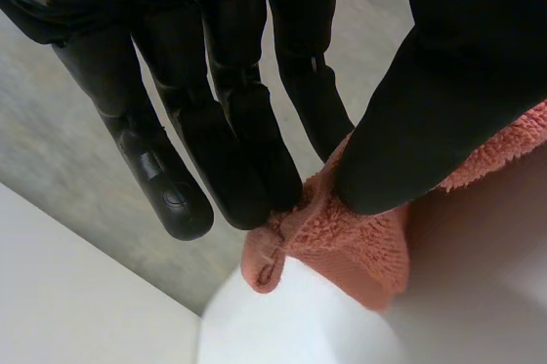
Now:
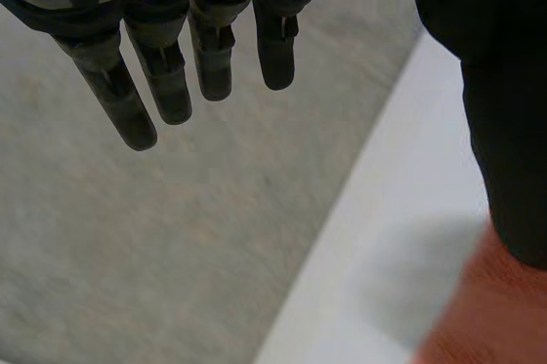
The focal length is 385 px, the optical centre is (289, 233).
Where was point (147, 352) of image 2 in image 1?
[158, 234]
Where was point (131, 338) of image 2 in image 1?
[148, 220]
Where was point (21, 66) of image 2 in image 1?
out of view
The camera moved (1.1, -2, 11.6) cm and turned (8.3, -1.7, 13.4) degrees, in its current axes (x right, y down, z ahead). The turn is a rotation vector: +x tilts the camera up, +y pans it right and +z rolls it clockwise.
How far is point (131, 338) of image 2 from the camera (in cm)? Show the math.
Match in image 1: (148, 220)
Lens distortion: small
With the camera's turn undone = (148, 220) rotated by (-8.3, 1.7, -13.4) degrees = (167, 307)
Disparity in x = 167 - 131 = 36 px
Pixels from centre = 167 - 289 = -122 px
Depth = (focal length * move right - pixels from centre * move ahead) / disparity = (385 * 1.1 - (-122) * 11.6) / 36 = (423.5 - (-1415.2)) / 36 = 1838.7 / 36 = 51.1 cm
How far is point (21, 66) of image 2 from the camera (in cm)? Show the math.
Match in image 1: out of view, so can't triangulate
Depth: about 46.0 cm
